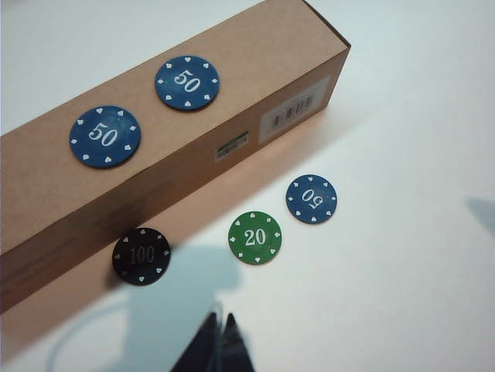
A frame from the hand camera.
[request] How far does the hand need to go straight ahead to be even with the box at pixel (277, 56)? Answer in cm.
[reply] Around 17.5 centimetres forward.
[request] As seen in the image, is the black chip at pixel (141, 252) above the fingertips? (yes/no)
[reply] Yes.
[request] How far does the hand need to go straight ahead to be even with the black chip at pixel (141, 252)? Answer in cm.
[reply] Around 12.7 centimetres forward.
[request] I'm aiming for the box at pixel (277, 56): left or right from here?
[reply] Right, that's it.
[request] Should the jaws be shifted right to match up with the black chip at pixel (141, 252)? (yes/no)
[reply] No.
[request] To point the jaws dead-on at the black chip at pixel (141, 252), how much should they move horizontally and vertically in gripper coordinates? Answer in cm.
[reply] You'd move 7.0 centimetres left and 7.9 centimetres down.
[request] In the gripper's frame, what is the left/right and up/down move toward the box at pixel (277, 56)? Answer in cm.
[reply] Move the gripper 2.3 centimetres right and 4.3 centimetres up.
